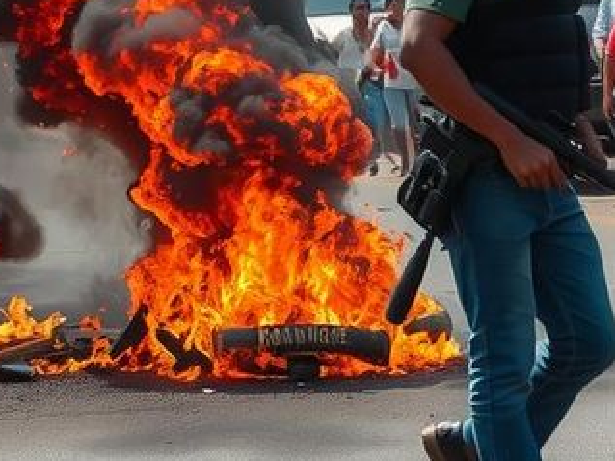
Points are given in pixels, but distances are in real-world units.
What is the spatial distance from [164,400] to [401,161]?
13167 millimetres

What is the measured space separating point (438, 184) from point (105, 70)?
12.3 feet

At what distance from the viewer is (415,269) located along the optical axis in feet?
16.9

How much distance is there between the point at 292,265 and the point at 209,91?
2.34 ft

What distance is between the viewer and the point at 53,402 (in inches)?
298

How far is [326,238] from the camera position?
318 inches

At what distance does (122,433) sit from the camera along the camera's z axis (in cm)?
695

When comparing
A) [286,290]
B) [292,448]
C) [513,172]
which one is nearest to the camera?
[513,172]

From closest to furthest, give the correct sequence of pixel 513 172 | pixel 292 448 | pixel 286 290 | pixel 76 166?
pixel 513 172 → pixel 292 448 → pixel 286 290 → pixel 76 166

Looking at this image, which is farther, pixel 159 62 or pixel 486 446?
pixel 159 62

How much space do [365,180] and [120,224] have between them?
31.5ft

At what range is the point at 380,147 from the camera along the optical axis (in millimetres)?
22386

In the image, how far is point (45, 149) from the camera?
10018 mm

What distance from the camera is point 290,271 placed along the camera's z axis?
807 cm

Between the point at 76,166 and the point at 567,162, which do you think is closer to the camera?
the point at 567,162

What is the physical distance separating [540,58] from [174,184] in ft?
11.3

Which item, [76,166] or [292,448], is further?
[76,166]

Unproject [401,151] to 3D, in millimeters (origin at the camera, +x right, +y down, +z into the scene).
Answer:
(882, -738, 20300)

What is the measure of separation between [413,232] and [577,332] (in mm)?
9706

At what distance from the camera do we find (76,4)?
8.64 m

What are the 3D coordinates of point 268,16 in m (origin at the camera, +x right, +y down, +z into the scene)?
(-0.16, -0.87, 8.80)

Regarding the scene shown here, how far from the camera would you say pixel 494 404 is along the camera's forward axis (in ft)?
15.9

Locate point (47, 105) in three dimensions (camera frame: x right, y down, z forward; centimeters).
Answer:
(-105, -51, 887)
